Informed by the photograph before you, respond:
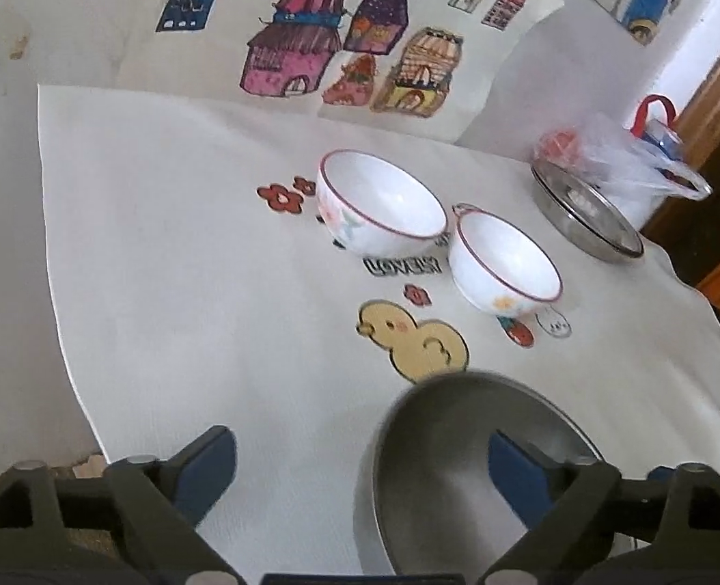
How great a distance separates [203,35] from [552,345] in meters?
0.349

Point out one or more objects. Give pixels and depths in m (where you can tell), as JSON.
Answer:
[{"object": "white printed cloth", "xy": [192, 267], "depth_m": 0.248}, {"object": "shallow steel dish", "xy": [585, 216]}, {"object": "steel bowl", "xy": [445, 458]}, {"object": "plastic bag", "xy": [640, 165], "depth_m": 0.551}]

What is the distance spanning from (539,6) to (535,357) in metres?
0.376

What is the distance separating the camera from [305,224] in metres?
0.319

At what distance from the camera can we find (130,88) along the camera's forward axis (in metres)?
0.339

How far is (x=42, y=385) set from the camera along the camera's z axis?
53.6cm

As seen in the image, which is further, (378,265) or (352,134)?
(352,134)

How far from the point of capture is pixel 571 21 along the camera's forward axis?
498 mm

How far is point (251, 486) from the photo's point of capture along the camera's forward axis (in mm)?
179

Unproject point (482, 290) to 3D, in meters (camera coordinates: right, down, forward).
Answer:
(0.077, -0.001, 0.317)

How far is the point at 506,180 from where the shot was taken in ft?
1.831

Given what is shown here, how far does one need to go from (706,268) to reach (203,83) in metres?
1.002

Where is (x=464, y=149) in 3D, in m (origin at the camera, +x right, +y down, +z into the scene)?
(0.121, -0.166, 0.569)

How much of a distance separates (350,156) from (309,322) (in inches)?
5.26

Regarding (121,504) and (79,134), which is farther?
(79,134)

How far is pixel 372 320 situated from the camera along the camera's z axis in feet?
0.924

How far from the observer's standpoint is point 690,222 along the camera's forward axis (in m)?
0.779

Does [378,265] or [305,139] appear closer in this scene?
[378,265]
